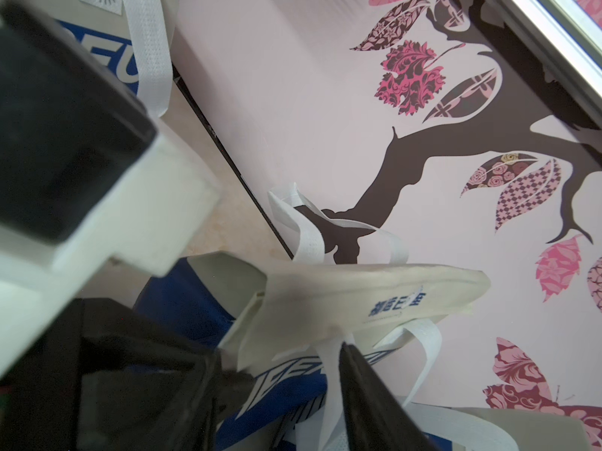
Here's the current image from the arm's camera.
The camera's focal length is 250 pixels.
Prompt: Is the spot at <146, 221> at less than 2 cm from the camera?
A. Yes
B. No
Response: B

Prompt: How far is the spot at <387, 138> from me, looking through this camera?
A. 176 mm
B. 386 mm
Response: B

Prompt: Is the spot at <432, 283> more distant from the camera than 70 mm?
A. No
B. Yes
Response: B

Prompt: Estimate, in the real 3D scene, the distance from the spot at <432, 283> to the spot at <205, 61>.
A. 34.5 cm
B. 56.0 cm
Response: B

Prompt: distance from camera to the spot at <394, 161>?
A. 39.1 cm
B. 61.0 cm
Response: A

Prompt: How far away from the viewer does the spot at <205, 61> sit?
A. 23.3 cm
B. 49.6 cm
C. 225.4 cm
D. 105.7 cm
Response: B

